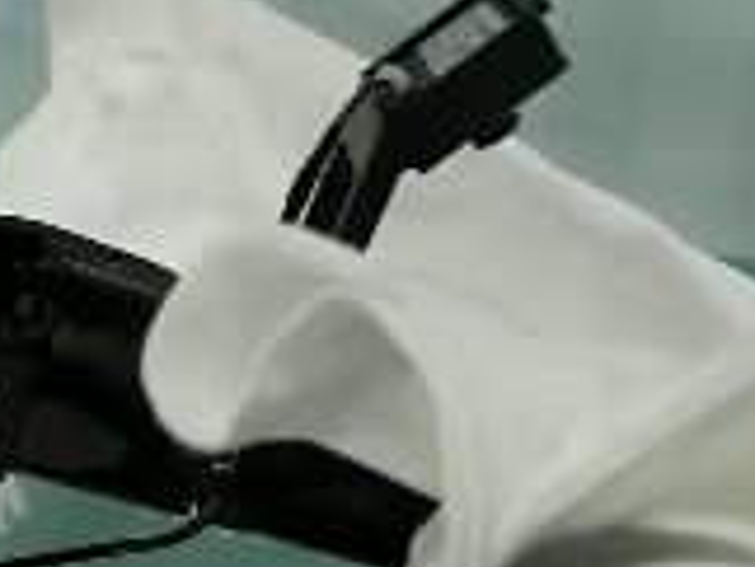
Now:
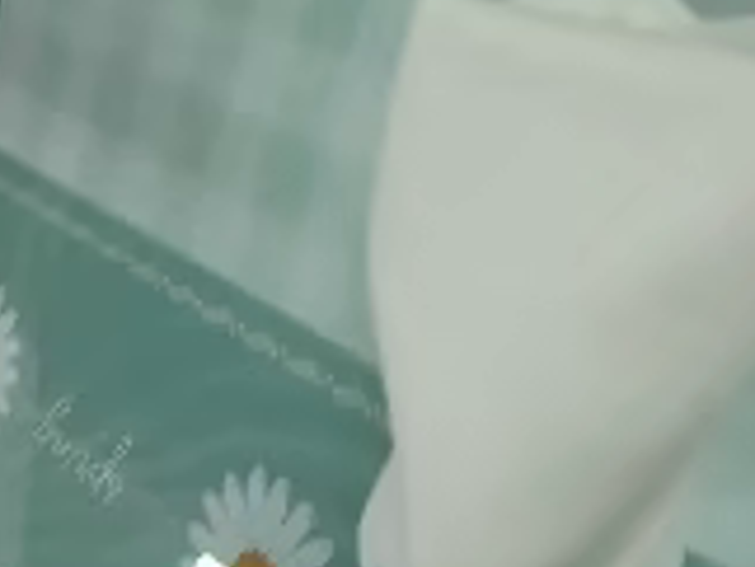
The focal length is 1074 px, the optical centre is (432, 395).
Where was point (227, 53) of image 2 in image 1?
out of view
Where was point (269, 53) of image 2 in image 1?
out of view
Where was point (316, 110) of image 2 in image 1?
out of view
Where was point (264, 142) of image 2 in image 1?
out of view
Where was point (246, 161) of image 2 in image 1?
out of view
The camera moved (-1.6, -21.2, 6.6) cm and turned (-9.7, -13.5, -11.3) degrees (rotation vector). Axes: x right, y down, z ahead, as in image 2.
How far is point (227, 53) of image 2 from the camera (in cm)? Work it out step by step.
In image 1: out of view, so can't triangulate
Depth by eye: about 56.3 cm
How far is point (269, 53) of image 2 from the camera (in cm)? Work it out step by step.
In image 1: out of view, so can't triangulate
Depth by eye: about 54.2 cm
